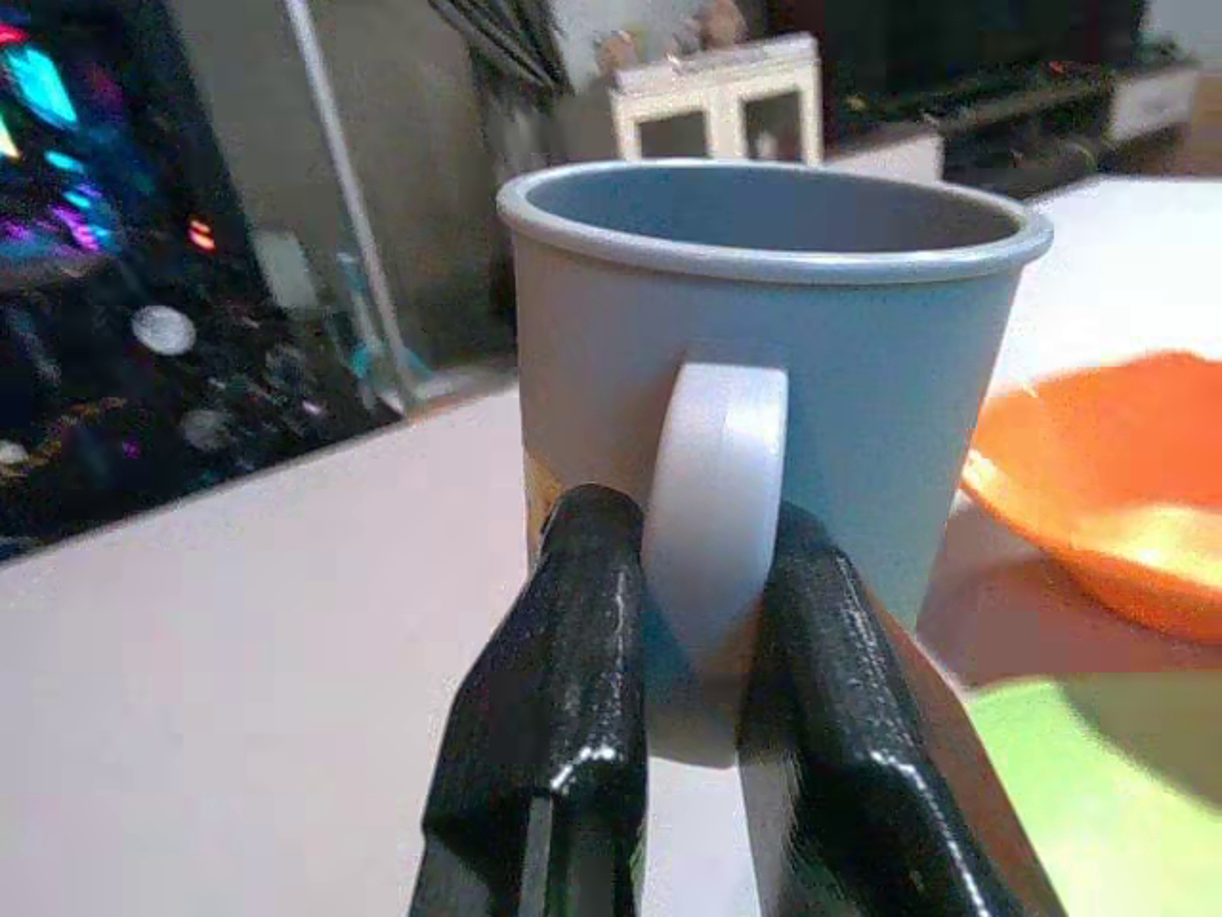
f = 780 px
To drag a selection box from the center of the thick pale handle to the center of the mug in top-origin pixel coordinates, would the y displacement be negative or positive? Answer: negative
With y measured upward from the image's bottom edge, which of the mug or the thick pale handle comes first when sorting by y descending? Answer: the mug
